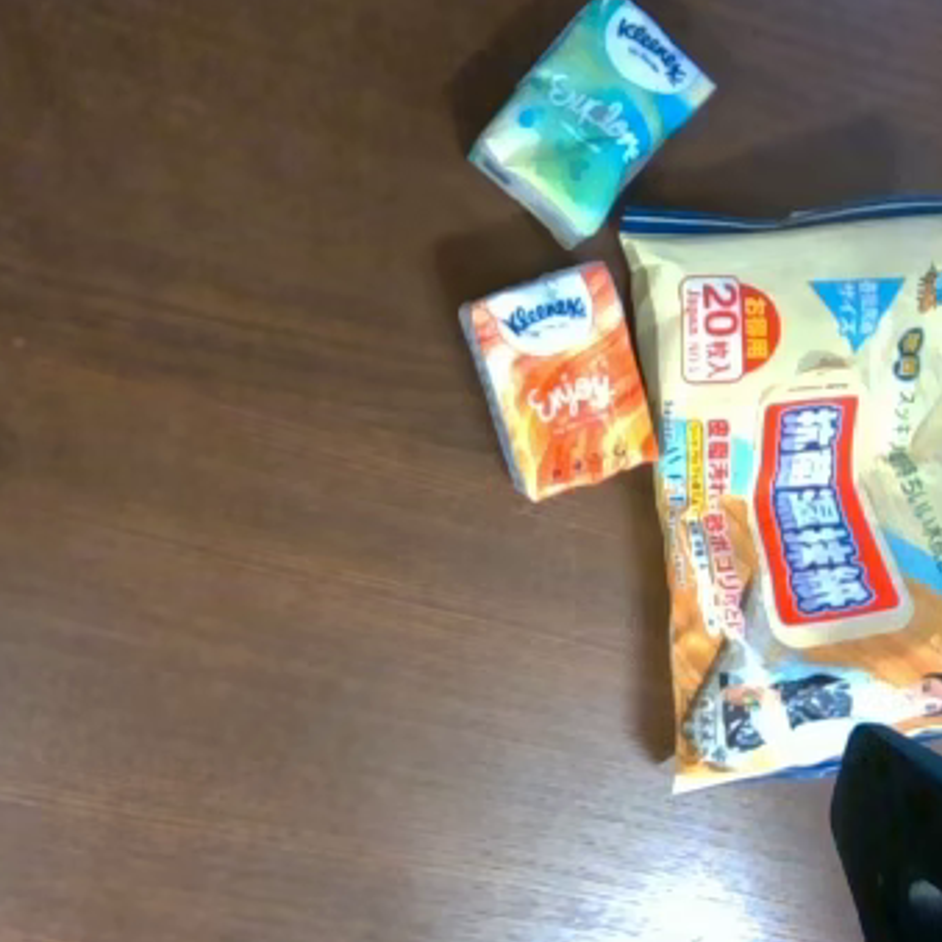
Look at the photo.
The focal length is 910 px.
When listing objects in order starting from the image's left edge, does the orange pack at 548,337 come after or before the gripper? Answer in JSON.
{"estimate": "after"}

If a plan requires the orange pack to be left of the gripper in the camera view, is that requirement met? Answer in JSON.
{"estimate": "no"}

Compared with the left side of the image, does the right side show more or less of the bag at 807,312? Answer in JSON.
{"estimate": "more"}

